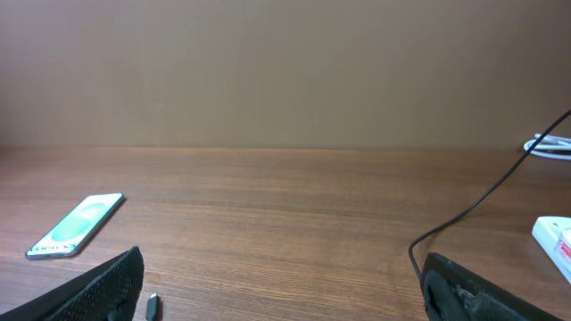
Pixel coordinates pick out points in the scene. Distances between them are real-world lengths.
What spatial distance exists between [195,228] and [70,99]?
0.56 m

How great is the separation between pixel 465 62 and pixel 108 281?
1.946 ft

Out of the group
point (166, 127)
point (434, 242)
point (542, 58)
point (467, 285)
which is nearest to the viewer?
point (467, 285)

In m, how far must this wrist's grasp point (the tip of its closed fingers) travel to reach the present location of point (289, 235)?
0.29

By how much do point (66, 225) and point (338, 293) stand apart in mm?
410

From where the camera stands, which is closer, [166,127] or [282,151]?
[282,151]

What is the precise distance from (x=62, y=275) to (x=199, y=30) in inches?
18.32

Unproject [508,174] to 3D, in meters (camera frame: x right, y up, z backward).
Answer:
(0.366, -0.024, -0.463)

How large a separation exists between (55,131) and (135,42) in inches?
15.01

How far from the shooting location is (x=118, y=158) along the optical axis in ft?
2.21

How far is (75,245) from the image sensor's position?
387mm

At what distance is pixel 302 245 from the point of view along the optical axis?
1.185ft

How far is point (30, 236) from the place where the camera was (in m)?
0.43

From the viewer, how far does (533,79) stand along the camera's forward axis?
0.49 meters

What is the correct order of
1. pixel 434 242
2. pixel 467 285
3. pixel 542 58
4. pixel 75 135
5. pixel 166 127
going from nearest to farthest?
pixel 467 285, pixel 434 242, pixel 542 58, pixel 166 127, pixel 75 135

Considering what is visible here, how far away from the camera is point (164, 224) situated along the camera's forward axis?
16.82 inches

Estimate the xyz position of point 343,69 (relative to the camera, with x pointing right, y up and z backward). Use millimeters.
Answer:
(114, 170, -547)

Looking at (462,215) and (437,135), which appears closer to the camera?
(462,215)

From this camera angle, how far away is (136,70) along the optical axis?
2.097ft

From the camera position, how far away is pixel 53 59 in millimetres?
670

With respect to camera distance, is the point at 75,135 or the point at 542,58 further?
the point at 75,135

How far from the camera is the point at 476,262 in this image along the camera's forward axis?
0.31 metres

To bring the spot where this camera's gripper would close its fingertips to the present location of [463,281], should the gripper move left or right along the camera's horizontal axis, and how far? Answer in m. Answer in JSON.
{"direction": "right", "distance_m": 0.047}

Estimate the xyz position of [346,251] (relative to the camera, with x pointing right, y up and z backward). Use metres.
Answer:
(0.076, -0.110, -0.345)

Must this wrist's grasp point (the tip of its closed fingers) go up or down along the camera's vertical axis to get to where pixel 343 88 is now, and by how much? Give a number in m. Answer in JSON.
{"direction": "up", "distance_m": 0.173}

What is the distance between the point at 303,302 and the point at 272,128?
40.6 centimetres

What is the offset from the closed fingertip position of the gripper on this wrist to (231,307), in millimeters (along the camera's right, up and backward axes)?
(-52, -114, -196)
